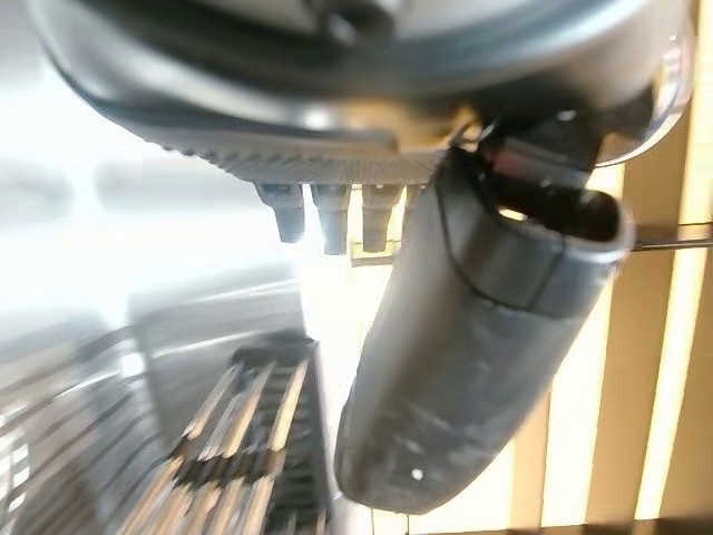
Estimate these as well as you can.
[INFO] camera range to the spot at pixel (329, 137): 5.7 centimeters.
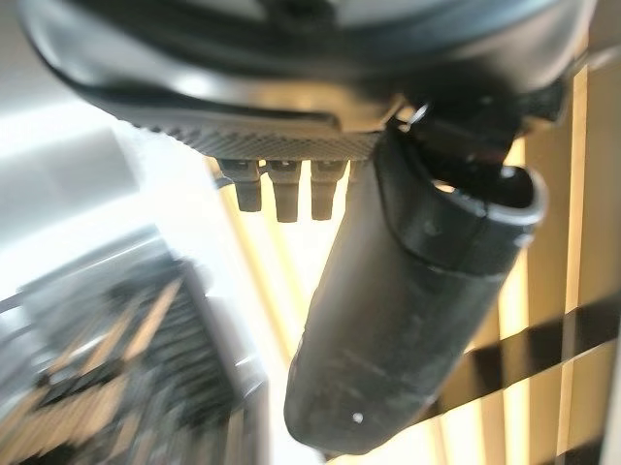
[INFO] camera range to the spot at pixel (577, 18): 4.2 centimeters.
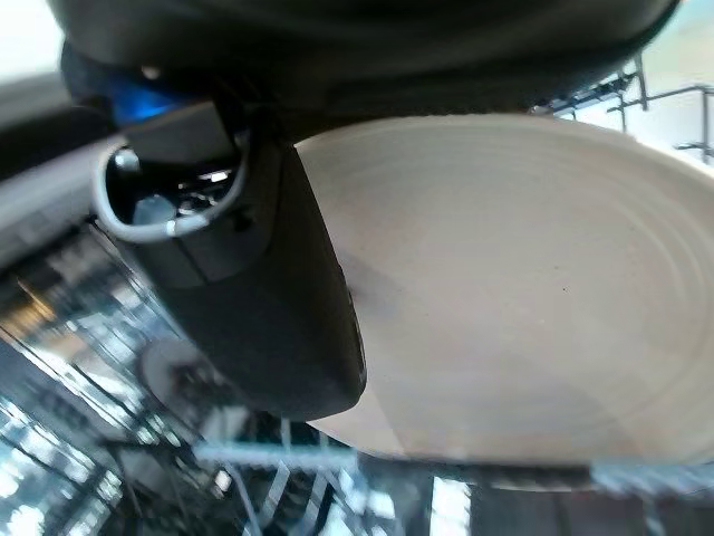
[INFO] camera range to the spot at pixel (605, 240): 9.1 centimeters.
